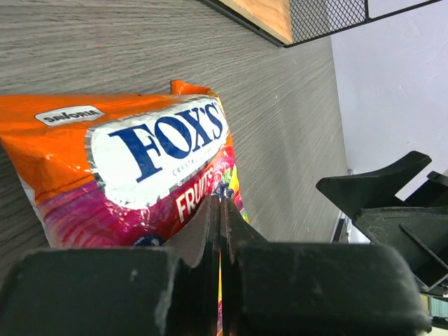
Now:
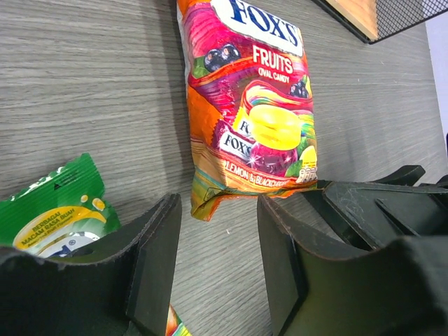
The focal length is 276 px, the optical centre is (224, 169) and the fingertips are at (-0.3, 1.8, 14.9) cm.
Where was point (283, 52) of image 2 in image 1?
[208, 162]
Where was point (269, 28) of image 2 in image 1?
[191, 142]
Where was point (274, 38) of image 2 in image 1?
[199, 153]
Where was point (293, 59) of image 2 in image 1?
[216, 158]
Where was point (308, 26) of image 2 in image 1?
[221, 55]
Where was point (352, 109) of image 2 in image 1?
[273, 136]
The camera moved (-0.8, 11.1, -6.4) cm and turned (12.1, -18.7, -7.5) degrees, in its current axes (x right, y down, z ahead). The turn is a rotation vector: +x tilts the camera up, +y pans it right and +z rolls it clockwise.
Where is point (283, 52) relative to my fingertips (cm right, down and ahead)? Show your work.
Match in image 1: (208, 162)
Lens distortion: small
With the camera's turn undone = (208, 162) rotated by (-12.1, 18.7, 7.5) degrees = (298, 226)
Shift in y = 226 - 52 = 174 px
Pixels from centre = 226 - 169 = 57 px
Depth = (focal length * move down - pixels from centre * move ahead) / shift = (276 * 11.1 - 57 * (-6.4)) / 174 = (3063.6 - (-364.8)) / 174 = 3428.4 / 174 = 19.7 cm
Right of the camera: about 4.3 cm
Down from the camera: about -8.5 cm
Offset = (right, down, depth) - fingertips = (4.3, -8.5, 19.7) - (-0.3, 1.8, 14.9) = (4.6, -10.3, 4.8) cm
If I closed now, would that point be between the fingertips? no
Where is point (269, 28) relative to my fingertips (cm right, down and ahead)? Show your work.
Match in image 1: (191, 142)
Lens distortion: small
With the camera's turn undone = (191, 142) rotated by (-12.1, 18.7, 7.5) degrees = (282, 203)
Shift in y = 203 - 28 = 175 px
Pixels from centre = 203 - 169 = 34 px
Depth = (focal length * move down - pixels from centre * move ahead) / shift = (276 * 11.1 - 34 * (-6.4)) / 175 = (3063.6 - (-217.6)) / 175 = 3281.2 / 175 = 18.7 cm
Right of the camera: about 3.1 cm
Down from the camera: about -9.7 cm
Offset = (right, down, depth) - fingertips = (3.1, -9.7, 18.7) - (-0.3, 1.8, 14.9) = (3.4, -11.5, 3.8) cm
If I closed now, would that point be between the fingertips? no
